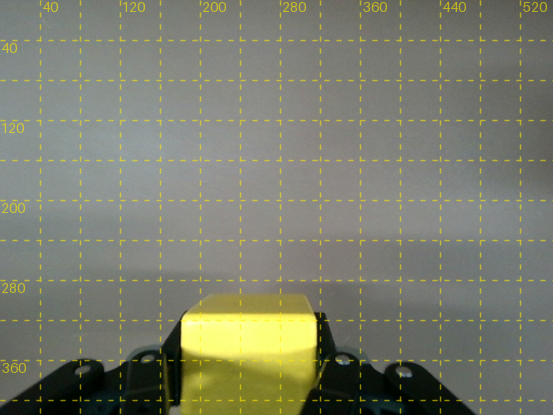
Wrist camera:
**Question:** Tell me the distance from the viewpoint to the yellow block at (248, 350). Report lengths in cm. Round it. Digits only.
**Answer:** 13

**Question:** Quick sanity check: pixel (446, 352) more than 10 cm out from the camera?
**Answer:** Yes.

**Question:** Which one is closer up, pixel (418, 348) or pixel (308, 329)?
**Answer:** pixel (308, 329)

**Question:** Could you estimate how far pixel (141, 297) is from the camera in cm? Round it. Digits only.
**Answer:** 27

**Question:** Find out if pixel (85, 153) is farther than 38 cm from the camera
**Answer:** No.

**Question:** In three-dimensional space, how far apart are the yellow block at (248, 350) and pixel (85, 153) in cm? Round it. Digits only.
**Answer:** 22

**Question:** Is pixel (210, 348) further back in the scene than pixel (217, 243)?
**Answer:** No.

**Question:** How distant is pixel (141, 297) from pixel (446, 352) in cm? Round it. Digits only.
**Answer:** 25

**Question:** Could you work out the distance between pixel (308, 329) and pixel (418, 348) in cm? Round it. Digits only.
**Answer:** 17

